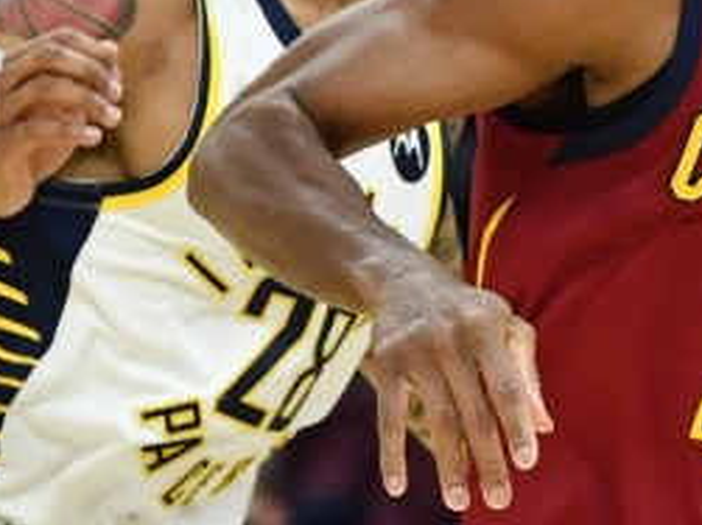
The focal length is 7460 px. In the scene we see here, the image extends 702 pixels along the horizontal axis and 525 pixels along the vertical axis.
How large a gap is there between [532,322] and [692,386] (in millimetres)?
228

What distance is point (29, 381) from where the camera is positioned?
9.83 meters

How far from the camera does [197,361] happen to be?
9890mm

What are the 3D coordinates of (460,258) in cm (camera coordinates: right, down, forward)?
(15, -1, 1060)

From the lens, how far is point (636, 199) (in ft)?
29.9

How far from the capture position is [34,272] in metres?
9.84

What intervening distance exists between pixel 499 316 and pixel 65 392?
1.99 meters

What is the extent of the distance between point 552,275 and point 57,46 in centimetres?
68

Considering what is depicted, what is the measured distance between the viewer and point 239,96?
9.11m

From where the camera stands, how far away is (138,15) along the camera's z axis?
983 cm

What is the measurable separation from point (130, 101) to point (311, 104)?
38.8 inches

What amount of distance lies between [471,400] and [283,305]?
2210 mm

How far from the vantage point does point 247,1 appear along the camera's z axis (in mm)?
10051

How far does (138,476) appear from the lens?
32.4 ft

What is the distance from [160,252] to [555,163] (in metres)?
0.79

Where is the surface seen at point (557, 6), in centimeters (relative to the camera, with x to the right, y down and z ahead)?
(25, -30, 885)

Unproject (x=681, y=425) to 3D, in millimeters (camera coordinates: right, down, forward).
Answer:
(409, 203, 9249)

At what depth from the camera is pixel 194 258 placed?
9843mm
